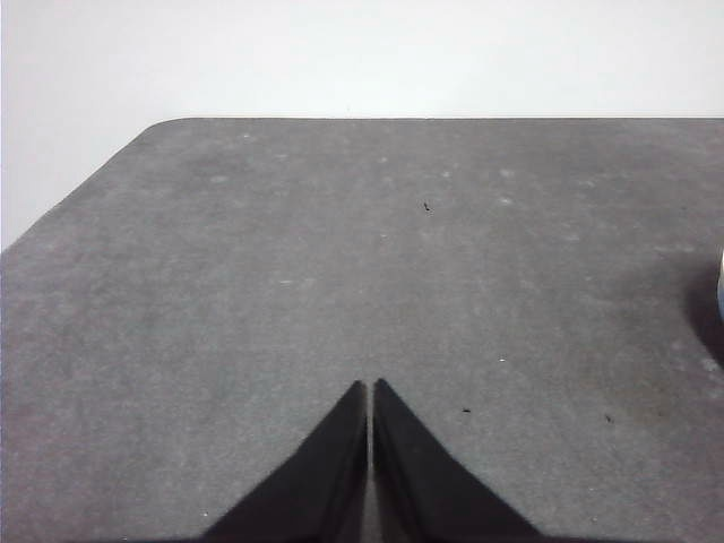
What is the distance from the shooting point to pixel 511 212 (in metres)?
0.467

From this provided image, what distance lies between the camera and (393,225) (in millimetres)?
445

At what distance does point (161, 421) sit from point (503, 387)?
0.598ft

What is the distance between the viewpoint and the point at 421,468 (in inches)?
3.22

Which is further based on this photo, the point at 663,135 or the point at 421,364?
the point at 663,135

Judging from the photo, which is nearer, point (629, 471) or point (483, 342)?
point (629, 471)

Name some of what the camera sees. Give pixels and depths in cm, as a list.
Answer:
- desk [341,250]: 40.9 cm

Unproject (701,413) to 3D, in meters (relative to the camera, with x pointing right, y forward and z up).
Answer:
(0.173, 0.269, -0.074)

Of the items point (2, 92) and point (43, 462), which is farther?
point (2, 92)

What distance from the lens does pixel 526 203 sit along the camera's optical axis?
1.587ft

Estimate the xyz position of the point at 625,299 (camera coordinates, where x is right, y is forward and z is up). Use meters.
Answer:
(0.175, 0.354, -0.019)

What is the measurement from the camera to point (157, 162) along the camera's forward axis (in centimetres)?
56.9

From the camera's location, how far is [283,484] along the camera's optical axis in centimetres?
7.9

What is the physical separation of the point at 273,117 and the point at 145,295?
0.417m

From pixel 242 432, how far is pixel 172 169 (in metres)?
0.381

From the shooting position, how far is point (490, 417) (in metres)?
0.266

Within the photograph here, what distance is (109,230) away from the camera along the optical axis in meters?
0.436

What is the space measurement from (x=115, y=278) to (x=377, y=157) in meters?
0.315
